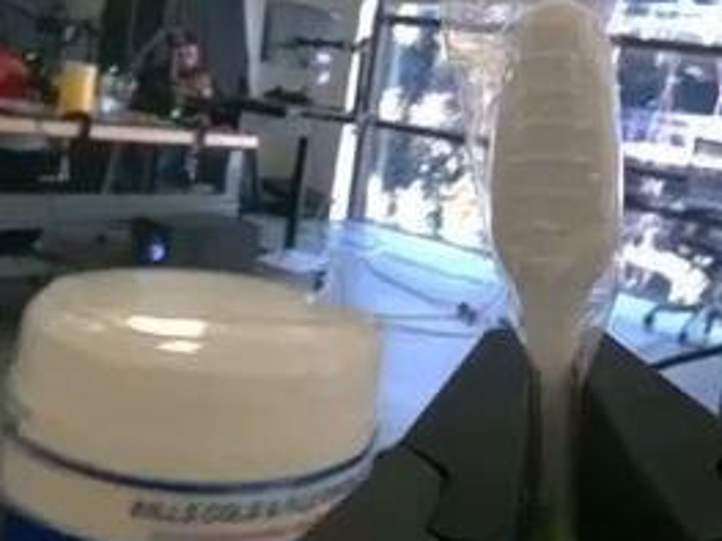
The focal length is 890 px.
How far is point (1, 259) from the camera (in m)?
3.529
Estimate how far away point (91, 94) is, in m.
3.471
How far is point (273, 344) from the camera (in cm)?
24.4
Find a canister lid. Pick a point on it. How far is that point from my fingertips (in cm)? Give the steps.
Where the fingertips would meet: at (549, 348), depth ~ 11.0 cm
Canister lid: at (193, 363), depth ~ 22.9 cm
Ahead = object depth - fingertip depth = 22.9 - 11.0 = 11.9 cm
Right of the fingertips ~ -8.0 cm
Down from the fingertips ~ 2.5 cm
Distance = sqrt(ahead**2 + right**2 + down**2) = sqrt(11.9**2 + (-8.0)**2 + 2.5**2) = 14.6 cm
